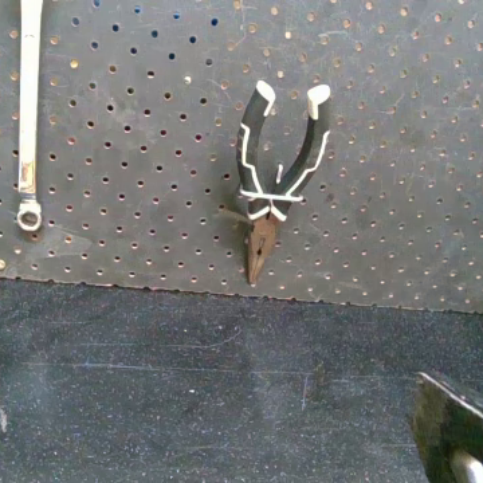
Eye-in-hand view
need to line the fingers up with the wrench at (x=28, y=109), which way, left or right?

left

How far does the hand have to reach forward to get level with the wrench at (x=28, y=109)? [inches] Just the number.

9.5

